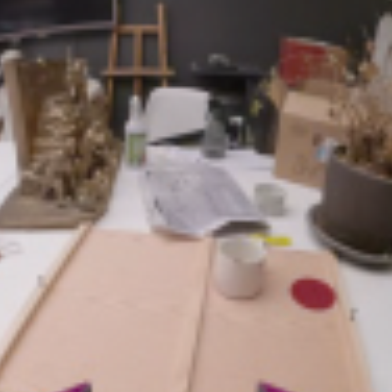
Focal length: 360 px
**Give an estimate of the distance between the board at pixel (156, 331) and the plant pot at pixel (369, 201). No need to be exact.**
~50 cm

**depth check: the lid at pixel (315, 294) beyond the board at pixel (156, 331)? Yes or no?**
yes

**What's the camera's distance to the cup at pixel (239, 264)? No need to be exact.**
~59 cm

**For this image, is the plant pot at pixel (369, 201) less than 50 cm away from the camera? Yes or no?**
no

